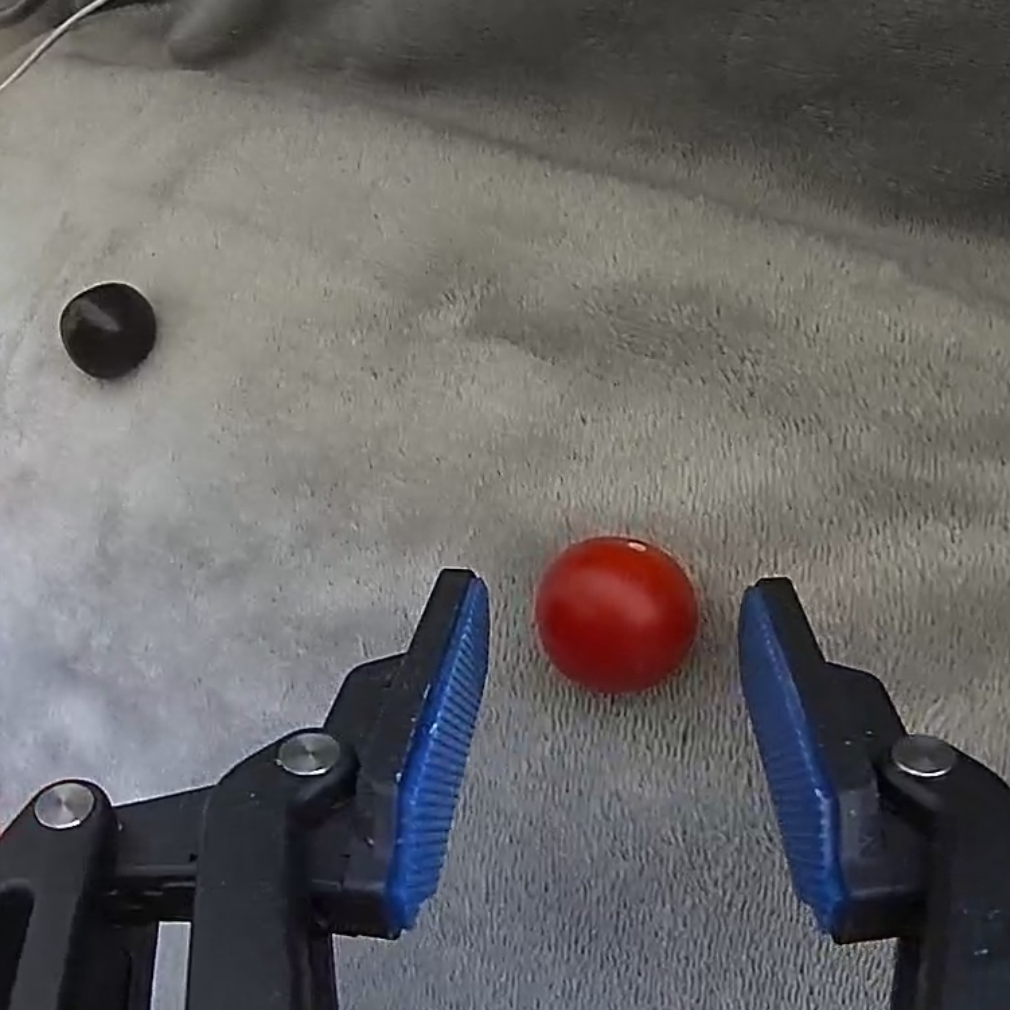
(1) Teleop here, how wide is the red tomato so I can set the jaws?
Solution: 1.0 inches
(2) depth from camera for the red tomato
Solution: 4.7 inches
